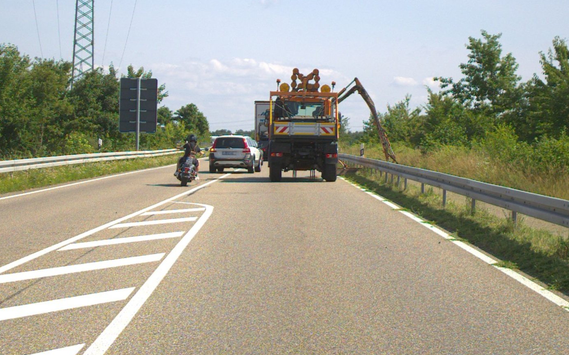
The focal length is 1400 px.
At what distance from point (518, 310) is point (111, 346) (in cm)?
403

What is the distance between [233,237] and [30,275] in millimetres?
5666

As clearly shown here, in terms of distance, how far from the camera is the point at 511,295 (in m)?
13.4

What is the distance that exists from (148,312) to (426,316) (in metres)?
2.34

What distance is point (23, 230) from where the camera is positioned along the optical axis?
2117cm

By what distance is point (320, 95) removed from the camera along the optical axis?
48.4m

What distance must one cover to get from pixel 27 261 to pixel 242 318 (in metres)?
5.31

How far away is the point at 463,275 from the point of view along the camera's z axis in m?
15.2

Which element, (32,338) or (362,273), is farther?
(362,273)

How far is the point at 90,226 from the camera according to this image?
22.2 meters

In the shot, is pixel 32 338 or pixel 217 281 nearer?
pixel 32 338

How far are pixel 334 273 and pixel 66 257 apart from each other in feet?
11.6

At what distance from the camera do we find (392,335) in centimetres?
1064

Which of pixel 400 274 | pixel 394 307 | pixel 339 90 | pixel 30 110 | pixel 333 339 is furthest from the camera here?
pixel 30 110

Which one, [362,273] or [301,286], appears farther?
[362,273]

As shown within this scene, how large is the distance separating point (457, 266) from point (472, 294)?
9.26ft

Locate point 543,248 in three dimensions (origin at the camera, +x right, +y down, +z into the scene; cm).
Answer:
(320, 87, 1741)

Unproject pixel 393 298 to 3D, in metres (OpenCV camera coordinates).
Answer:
(1.01, 1.12, 13.11)

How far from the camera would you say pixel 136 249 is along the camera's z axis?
1813cm

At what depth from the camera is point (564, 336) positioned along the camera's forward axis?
10673mm

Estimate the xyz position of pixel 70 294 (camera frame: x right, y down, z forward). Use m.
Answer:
(-2.01, 1.09, 13.11)

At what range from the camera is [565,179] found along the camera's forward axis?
110 ft

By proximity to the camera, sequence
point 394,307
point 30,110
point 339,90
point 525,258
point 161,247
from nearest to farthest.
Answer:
point 394,307, point 525,258, point 161,247, point 339,90, point 30,110
